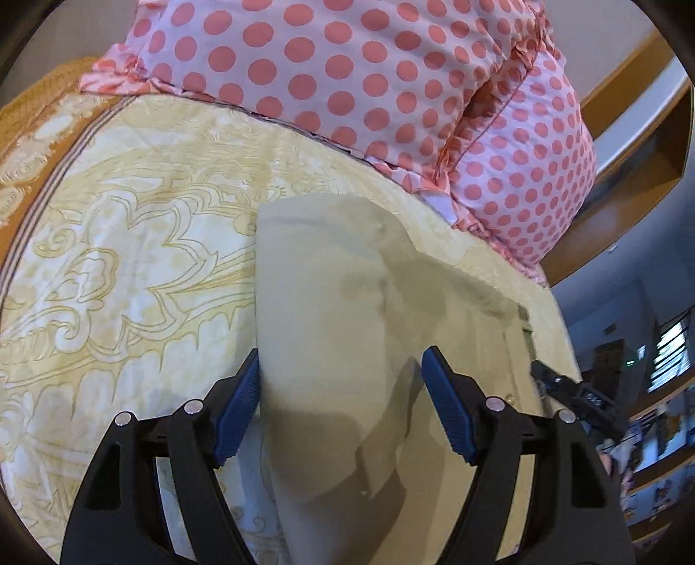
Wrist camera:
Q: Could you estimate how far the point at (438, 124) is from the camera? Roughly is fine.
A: 0.29 meters
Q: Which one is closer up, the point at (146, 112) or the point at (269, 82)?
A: the point at (146, 112)
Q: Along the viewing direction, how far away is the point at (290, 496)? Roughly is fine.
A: 0.08 meters
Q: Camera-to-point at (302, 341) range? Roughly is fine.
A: 0.11 meters
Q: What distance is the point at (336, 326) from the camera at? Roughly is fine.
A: 0.12 meters
